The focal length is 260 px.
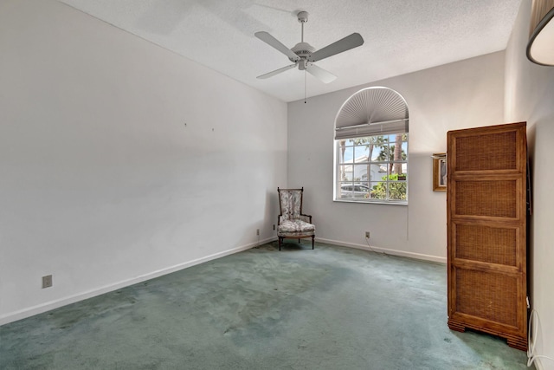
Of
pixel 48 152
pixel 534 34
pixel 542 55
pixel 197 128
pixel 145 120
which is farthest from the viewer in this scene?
pixel 197 128

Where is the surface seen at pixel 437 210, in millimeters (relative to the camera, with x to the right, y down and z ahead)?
(2555, 413, 4148)

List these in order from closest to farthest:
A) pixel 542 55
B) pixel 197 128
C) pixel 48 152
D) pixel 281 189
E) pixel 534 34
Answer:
pixel 534 34
pixel 542 55
pixel 48 152
pixel 197 128
pixel 281 189

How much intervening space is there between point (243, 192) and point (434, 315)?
11.2 ft

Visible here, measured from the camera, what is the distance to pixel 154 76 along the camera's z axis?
11.6 ft

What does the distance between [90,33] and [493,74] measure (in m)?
5.25

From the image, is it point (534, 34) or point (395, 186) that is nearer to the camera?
point (534, 34)

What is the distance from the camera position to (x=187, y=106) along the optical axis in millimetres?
3955

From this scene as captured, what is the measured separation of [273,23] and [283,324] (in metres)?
3.19

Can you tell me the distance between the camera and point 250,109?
506cm

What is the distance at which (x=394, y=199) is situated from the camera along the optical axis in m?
4.79

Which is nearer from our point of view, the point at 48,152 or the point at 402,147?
the point at 48,152

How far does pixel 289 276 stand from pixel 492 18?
3.85 metres

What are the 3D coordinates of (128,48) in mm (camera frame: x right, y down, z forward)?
(-1851, -1694, 3250)

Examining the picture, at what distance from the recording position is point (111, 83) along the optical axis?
3.11 m

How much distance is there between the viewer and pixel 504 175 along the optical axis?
2.09m

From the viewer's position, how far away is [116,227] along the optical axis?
3.14 m

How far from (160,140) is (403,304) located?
11.8ft

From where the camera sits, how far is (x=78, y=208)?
9.31ft

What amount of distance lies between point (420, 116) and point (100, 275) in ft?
16.7

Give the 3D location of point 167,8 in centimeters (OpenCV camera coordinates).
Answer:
(-116, -187, 276)

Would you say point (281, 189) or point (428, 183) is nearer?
point (428, 183)

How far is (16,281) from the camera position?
2.45 meters
